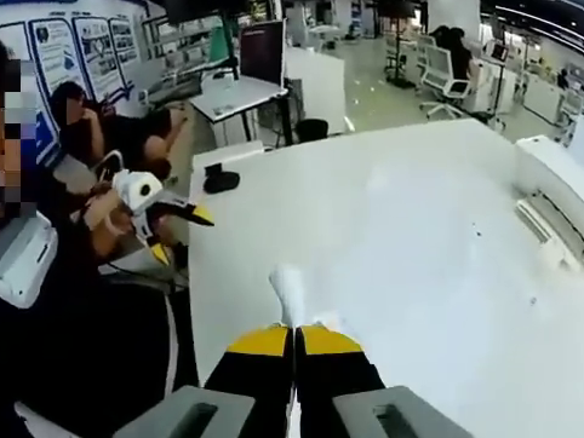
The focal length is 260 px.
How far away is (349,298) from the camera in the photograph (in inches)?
15.64

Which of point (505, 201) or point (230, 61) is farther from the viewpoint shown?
point (230, 61)

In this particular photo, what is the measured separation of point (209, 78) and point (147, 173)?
178.7 cm

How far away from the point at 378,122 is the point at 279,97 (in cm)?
227.6

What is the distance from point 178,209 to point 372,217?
0.389m

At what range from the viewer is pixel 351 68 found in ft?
14.587

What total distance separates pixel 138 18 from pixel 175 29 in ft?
2.649

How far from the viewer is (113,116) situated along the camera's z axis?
128.3 cm

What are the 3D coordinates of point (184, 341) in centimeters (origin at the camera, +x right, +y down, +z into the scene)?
(-22.8, 26.4, 46.7)

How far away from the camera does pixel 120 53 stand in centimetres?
235.9

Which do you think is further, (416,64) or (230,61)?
(416,64)

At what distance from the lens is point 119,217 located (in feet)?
1.480

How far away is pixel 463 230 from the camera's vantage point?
462 millimetres

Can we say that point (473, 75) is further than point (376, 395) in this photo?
Yes

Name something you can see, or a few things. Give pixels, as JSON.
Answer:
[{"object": "printer", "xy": [559, 208]}]

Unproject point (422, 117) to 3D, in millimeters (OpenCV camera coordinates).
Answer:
(1615, -1244, 2692)

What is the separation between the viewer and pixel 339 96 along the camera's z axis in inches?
83.02

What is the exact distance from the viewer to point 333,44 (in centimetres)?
471.0
